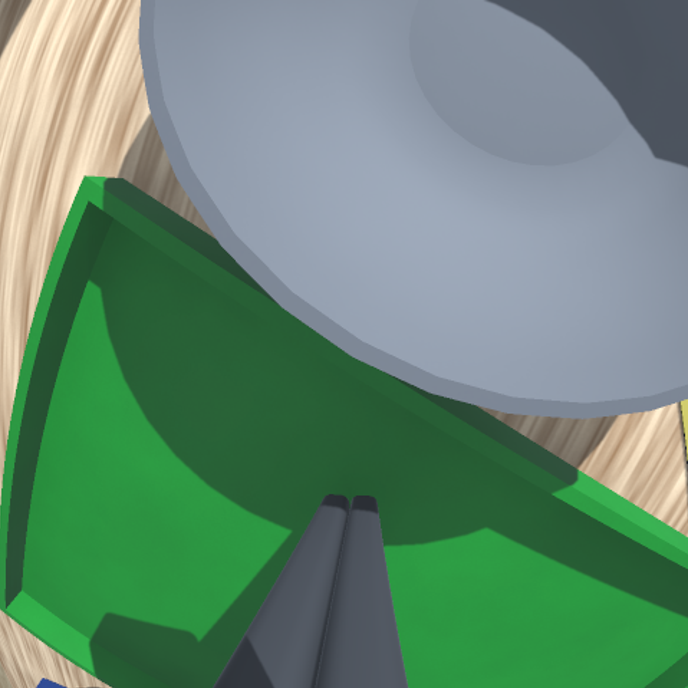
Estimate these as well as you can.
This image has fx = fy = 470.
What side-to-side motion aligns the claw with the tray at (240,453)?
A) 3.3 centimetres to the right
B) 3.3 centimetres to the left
B)
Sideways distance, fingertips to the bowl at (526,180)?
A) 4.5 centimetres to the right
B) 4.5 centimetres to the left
A)
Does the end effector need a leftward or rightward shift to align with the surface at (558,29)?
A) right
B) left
A)
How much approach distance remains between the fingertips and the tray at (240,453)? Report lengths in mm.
8 millimetres
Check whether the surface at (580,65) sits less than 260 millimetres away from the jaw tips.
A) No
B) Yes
B)
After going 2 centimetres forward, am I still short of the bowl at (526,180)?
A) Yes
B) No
B)
